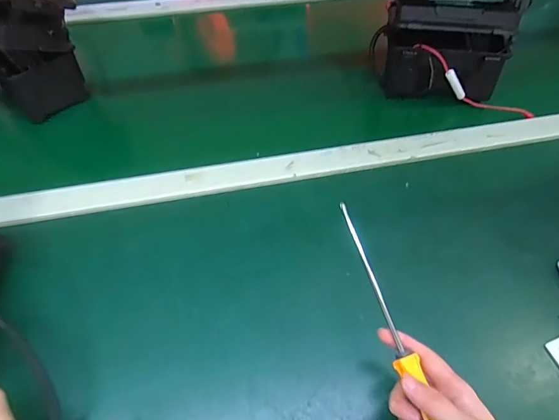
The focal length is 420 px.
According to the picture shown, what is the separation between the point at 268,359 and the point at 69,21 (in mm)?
724

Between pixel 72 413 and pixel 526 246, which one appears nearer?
pixel 72 413

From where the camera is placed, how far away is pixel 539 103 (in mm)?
898

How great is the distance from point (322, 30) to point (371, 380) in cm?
82.0

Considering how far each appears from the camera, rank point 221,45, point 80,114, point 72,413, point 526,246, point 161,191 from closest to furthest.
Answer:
point 72,413 → point 526,246 → point 161,191 → point 80,114 → point 221,45

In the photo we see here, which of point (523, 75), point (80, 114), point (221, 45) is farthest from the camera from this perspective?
point (221, 45)

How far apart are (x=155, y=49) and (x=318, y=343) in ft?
2.704

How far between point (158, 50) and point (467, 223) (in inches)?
31.97

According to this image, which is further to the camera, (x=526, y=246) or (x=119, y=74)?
(x=119, y=74)

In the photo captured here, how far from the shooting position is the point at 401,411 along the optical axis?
0.334 meters

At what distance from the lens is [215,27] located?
1.249 m

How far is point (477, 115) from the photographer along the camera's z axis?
635mm

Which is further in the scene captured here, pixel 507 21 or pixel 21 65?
pixel 21 65

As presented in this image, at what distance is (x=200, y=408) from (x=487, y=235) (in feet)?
1.234

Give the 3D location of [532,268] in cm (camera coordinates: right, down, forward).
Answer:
(29.3, 6.7, 46.4)

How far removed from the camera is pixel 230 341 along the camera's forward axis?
44.1 cm

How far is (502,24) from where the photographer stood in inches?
21.06

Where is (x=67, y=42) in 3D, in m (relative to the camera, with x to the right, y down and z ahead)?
(-0.294, -0.235, 0.605)

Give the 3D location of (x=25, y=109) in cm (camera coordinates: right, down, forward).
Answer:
(-35.4, -14.2, 61.3)

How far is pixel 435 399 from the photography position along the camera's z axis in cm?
31.8

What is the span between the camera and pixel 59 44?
59.3 cm

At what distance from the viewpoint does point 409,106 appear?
2.162ft

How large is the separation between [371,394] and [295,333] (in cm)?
9.6
